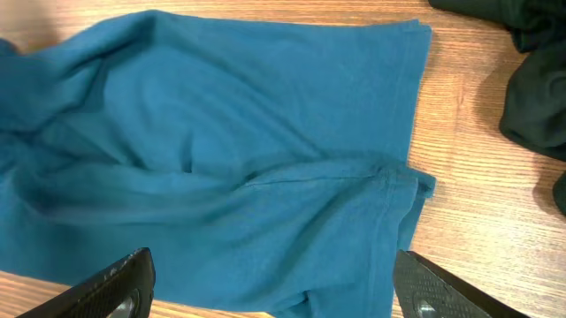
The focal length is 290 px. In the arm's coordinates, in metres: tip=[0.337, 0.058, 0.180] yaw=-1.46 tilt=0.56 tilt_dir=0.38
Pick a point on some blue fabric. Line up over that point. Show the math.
Blue fabric: at (205, 133)
Spot straight below the gripper: (311, 216)
Error right in the image ≈ -0.114 m
Error up in the image ≈ 0.083 m
Image right, in the arm's axes = (cos(yaw), sin(yaw)) = (cos(-1.46), sin(-1.46)) = (0.111, -0.994)
Image up, in the arm's axes = (-sin(yaw), cos(yaw)) = (0.994, 0.111)
Move = error right × image right + error up × image up = -0.114 × (0.111, -0.994) + 0.083 × (0.994, 0.111) = (0.070, 0.123) m
Goal = tip + move = (0.337, 0.058) + (0.070, 0.123) = (0.407, 0.181) m
Length of the move = √(0.070² + 0.123²) = 0.142 m
Lined up before the move (within 0.02 m)? 0.142 ≥ 0.02, so no
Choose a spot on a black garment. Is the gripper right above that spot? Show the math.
Black garment: at (533, 18)
Spot straight below the gripper: (311, 216)
Error right in the image ≈ 0.186 m
Error up in the image ≈ 0.167 m
Image right, in the arm's axes = (cos(yaw), sin(yaw)) = (cos(-1.46), sin(-1.46)) = (0.111, -0.994)
Image up, in the arm's axes = (-sin(yaw), cos(yaw)) = (0.994, 0.111)
Move = error right × image right + error up × image up = 0.186 × (0.111, -0.994) + 0.167 × (0.994, 0.111) = (0.187, -0.166) m
Goal = tip + move = (0.337, 0.058) + (0.187, -0.166) = (0.524, -0.108) m
Length of the move = √(0.187² + (-0.166)²) = 0.250 m
Lined up (within 0.02 m)? 0.250 ≥ 0.02, so no
